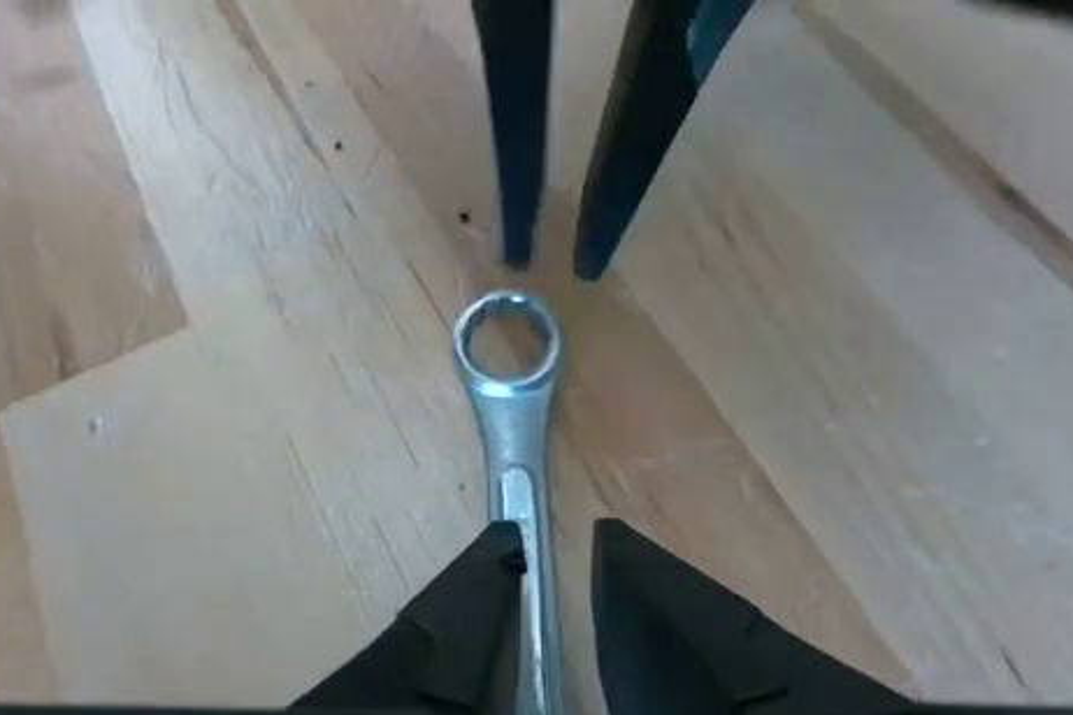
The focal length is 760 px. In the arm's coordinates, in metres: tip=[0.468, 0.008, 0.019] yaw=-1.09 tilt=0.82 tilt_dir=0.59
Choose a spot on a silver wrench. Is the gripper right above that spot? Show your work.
Silver wrench: at (519, 474)
Where the gripper would land: (569, 593)
Gap right in the picture ≈ -0.009 m
Gap up in the picture ≈ 0.023 m
Picture right, in the arm's axes = (cos(yaw), sin(yaw)) = (cos(-1.09), sin(-1.09)) = (0.462, -0.887)
Picture up, in the arm's axes = (-sin(yaw), cos(yaw)) = (0.887, 0.462)
Move = gap right * picture right + gap up * picture up = -0.009 * (0.462, -0.887) + 0.023 * (0.887, 0.462) = (0.016, 0.019) m
Target = tip + move = (0.468, 0.008) + (0.016, 0.019) = (0.484, 0.027) m
Distance to move = sqrt(0.016^2 + 0.019^2) = 0.025 m
Lined up (within 0.02 m)? 0.025 >= 0.02, so no
